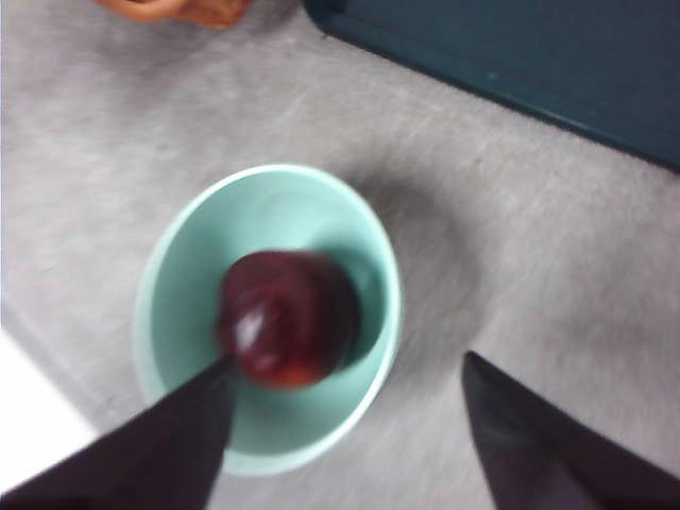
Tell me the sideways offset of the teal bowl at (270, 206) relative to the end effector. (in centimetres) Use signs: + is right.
-3.6

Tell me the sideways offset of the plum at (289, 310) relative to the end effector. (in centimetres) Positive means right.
-2.4

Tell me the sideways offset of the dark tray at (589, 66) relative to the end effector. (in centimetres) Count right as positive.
+10.5

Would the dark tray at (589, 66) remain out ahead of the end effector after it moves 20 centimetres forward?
no

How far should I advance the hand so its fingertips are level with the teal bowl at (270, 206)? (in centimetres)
10.7

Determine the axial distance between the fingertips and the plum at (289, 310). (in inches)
2.6

